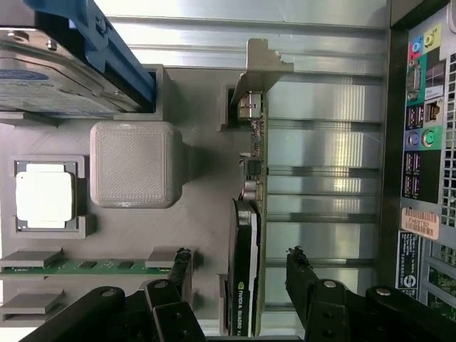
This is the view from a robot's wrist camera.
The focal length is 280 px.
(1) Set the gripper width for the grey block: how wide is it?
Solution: 3.0 cm or so.
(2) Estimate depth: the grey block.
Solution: It's 9.0 cm away.
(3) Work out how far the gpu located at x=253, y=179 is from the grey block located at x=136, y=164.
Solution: I get 8.8 cm.
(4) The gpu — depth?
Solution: It's about 16.6 cm away.
